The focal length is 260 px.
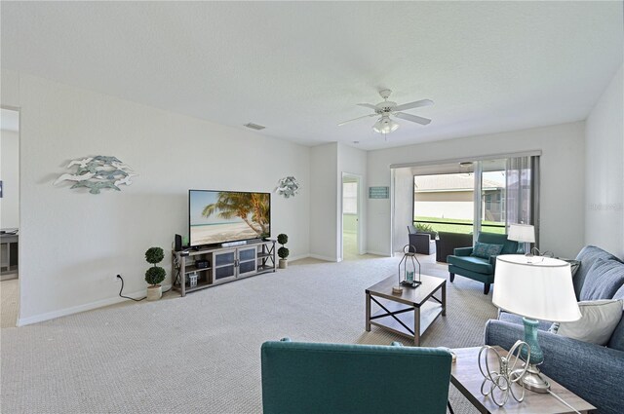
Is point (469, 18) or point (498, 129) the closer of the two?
point (469, 18)

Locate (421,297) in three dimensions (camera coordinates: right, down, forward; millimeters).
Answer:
(1051, 869, 2447)

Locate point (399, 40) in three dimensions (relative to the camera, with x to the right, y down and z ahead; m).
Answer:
(0.71, -1.35, 2.07)

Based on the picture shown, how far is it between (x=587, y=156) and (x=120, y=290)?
23.0ft

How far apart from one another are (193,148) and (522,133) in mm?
5725

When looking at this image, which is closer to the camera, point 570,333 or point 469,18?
point 570,333

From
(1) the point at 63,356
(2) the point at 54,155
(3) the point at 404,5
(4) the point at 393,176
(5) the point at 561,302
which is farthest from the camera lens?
(4) the point at 393,176

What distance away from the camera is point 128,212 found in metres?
3.46

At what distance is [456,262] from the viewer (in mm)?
3984

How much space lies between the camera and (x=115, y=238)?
11.0 ft

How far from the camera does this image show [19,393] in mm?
1764

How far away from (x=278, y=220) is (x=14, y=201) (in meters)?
5.00

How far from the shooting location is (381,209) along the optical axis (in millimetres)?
6344

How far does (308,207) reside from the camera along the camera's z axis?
6.12 meters

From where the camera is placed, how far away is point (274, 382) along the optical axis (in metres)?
0.92

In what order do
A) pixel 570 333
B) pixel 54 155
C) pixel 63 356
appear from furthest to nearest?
1. pixel 54 155
2. pixel 63 356
3. pixel 570 333

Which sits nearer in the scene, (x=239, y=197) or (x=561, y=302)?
(x=561, y=302)

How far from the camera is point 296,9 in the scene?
69.4 inches

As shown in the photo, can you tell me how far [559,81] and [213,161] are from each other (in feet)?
15.3

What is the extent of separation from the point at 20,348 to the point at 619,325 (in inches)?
173

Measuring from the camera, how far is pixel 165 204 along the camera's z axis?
3.82 metres

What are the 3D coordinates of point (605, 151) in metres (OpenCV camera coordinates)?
(3.33, -0.63, 2.89)

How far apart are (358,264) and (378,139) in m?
2.68
